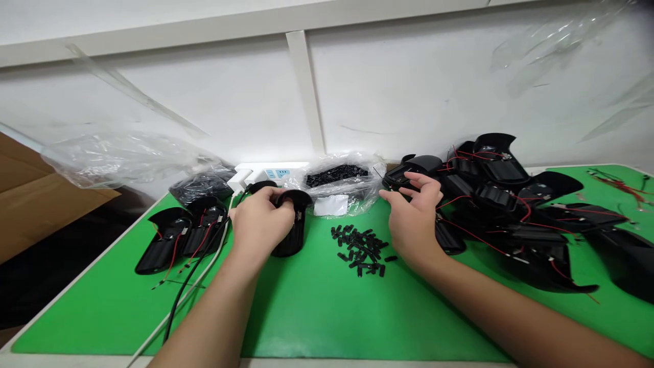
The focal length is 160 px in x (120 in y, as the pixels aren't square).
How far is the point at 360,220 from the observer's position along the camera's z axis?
30.9 centimetres

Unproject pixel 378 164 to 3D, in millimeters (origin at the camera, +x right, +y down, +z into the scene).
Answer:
(95, -52, 324)

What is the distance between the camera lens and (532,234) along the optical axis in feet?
0.784

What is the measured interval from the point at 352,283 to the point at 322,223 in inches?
5.09

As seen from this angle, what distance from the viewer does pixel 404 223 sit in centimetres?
18.1

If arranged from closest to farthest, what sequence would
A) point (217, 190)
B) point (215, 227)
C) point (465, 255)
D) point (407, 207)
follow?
point (407, 207) < point (465, 255) < point (215, 227) < point (217, 190)

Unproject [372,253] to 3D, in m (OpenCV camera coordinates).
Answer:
(0.069, 0.149, 0.262)

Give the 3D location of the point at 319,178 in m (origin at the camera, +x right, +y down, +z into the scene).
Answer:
(-0.025, -0.018, 0.375)

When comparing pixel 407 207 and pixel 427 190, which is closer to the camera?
pixel 407 207

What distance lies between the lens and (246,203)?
0.214 meters

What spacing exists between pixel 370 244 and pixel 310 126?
0.999 feet

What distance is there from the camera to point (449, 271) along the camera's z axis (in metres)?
0.162

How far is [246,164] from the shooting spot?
403 millimetres

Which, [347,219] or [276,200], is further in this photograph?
[347,219]

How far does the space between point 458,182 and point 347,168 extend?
0.225 m

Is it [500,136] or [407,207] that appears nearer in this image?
[407,207]

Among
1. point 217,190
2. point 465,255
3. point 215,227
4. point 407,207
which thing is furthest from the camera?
point 217,190

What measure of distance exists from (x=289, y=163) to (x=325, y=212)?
178mm

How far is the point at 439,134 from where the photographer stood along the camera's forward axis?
0.352 meters

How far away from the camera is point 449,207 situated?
0.940ft

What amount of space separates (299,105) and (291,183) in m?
0.181

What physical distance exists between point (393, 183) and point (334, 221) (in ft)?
0.488

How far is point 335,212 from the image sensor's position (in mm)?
322
